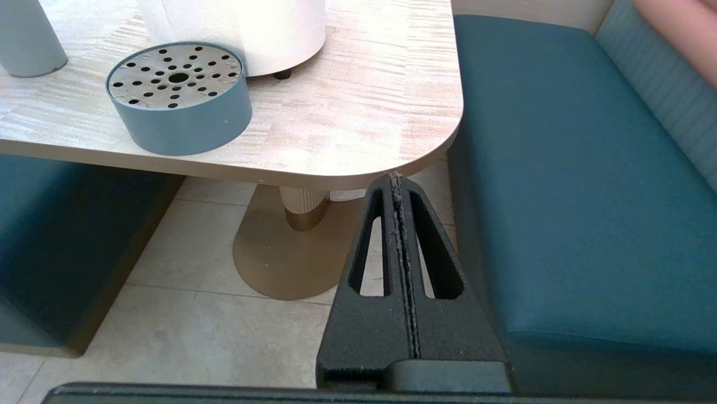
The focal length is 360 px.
i need the depth for point (22,141)
[m] 0.340 m
From the camera, how far is point (630,124), in m? 0.905 m
Please report how much more distance separates the camera from point (257,208) than from point (163,26). [m] 0.864 m
I need to know: is point (668,337) over 1.1 m from the camera? (yes/no) no
Estimate the extra distance from the camera to point (221,311) compared with point (276,38). [m] 0.610 m
Between point (22,141) and point (163,26), how far is it, in m? 0.173 m
Give the 3D distance separating point (630,124) and point (276,38). [m] 0.934 m
